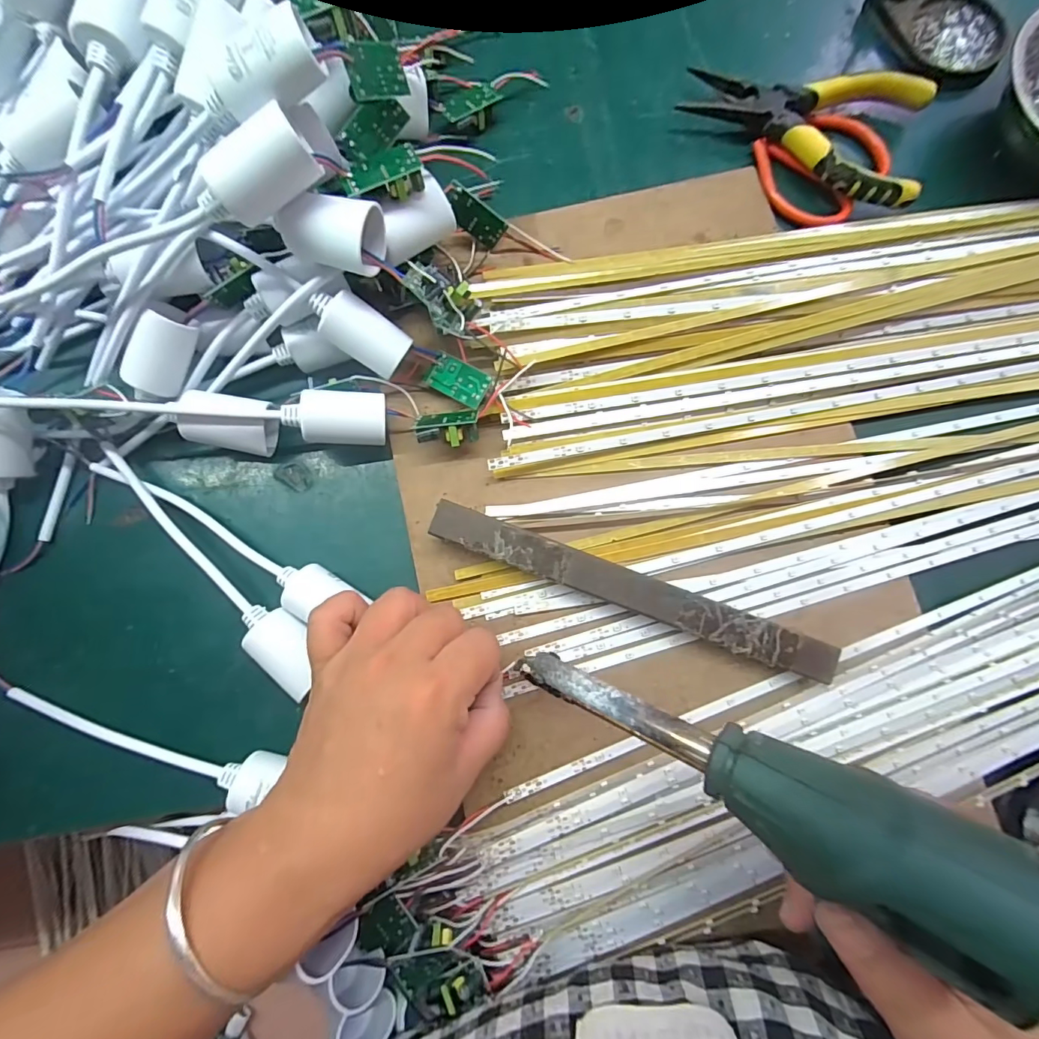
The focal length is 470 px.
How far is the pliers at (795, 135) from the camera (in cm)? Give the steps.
Edge pixels: (688, 69), (924, 107)
Real size parallel to the image plane ≈ 15.1 cm
Size in the image = √((924 - 688)² + (107 - 69)²) = 239 px
Depth = focal length × real size / size in the image = 470 × 15.1 / 239 = 29.7 cm
